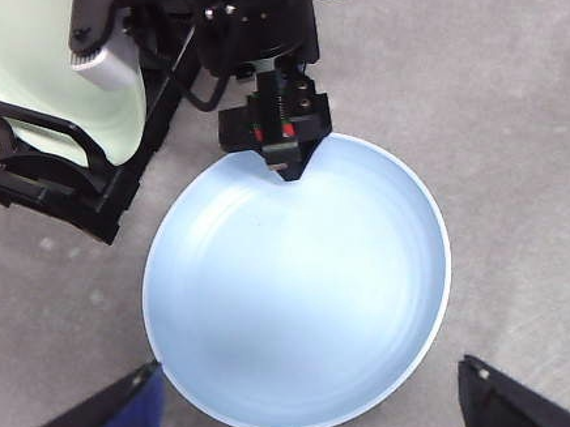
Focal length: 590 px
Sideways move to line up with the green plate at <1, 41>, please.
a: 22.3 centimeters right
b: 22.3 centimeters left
b
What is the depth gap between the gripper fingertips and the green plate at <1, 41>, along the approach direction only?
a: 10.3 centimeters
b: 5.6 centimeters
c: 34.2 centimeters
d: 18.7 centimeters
c
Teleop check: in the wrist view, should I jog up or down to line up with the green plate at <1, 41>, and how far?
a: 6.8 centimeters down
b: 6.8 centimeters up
b
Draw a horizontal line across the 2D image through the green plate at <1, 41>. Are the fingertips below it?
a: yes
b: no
a
